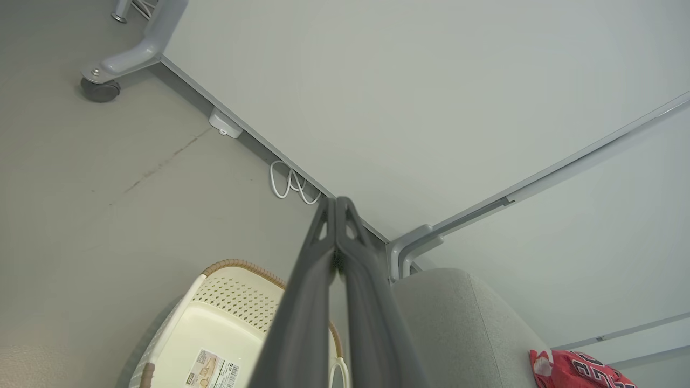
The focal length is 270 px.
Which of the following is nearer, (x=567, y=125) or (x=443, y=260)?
(x=567, y=125)

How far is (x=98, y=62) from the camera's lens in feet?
1.667

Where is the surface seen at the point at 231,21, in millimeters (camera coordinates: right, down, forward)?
(-259, -375, 582)

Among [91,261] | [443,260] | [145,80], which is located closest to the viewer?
[91,261]

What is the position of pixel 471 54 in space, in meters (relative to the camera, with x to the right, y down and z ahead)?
(0.284, -0.299, 0.583)

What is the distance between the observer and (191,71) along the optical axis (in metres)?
0.658

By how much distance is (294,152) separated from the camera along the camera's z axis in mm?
784

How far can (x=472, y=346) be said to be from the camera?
1.683 ft

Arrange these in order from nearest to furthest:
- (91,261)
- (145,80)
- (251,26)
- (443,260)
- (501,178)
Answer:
(91,261) < (251,26) < (145,80) < (501,178) < (443,260)

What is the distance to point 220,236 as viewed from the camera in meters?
0.585

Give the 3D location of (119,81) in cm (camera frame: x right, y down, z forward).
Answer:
(-53.5, -25.1, 59.6)

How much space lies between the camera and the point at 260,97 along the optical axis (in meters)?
0.686

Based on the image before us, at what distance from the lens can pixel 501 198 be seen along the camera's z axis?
82.7 centimetres

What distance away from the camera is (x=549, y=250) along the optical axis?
3.074 ft

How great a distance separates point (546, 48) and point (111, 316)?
96.3 centimetres

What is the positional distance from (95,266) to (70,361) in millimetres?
135

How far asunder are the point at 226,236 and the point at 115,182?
0.234m

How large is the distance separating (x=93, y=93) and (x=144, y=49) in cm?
16.3

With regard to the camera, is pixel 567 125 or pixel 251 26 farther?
pixel 567 125

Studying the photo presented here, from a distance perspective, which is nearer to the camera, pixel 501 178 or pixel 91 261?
pixel 91 261

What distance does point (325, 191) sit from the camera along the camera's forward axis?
86.0 cm

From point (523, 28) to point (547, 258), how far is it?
2.719 feet

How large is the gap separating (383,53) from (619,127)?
0.643 meters
